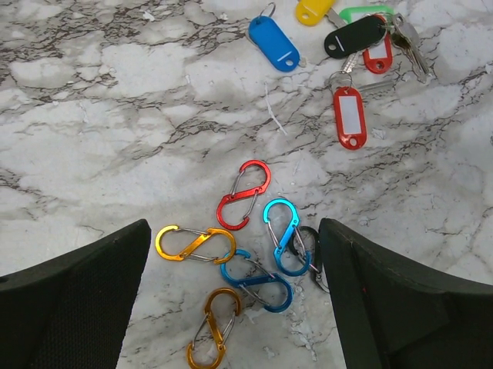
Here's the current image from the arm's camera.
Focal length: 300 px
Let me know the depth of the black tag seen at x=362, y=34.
Around 23.0cm.
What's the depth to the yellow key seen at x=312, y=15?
Around 23.5cm.
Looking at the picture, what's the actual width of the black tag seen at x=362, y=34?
Around 2.3cm.
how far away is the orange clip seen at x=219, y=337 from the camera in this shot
Around 18.4cm.
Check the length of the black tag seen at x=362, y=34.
Around 4.9cm.
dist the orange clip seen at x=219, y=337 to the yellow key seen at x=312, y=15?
Around 24.3cm.
